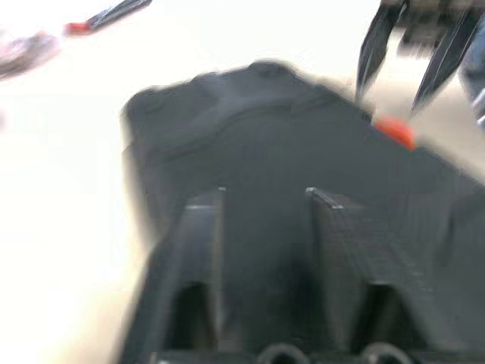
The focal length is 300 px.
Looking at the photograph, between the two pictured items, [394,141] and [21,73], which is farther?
[21,73]

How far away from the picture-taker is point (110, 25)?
474 mm

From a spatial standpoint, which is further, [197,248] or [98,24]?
[98,24]

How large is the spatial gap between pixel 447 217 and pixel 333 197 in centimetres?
8.1

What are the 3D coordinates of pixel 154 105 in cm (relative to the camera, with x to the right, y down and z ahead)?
(-6.3, -5.5, 21.4)

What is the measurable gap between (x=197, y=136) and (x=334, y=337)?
0.138m

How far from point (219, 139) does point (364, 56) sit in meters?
0.126

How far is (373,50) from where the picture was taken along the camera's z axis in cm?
21.2

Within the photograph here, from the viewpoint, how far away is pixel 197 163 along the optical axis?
163 mm

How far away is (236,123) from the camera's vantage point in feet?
0.617

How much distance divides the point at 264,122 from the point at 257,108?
1.4 cm

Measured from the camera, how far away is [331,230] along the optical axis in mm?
70

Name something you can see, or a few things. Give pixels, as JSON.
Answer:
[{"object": "textured lid", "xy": [303, 151]}]

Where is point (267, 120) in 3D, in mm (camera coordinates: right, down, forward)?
(16, -39, 188)

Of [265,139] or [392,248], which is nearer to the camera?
[392,248]

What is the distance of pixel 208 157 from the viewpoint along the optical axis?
166 mm

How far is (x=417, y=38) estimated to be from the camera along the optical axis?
203 mm

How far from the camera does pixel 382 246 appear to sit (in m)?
0.064
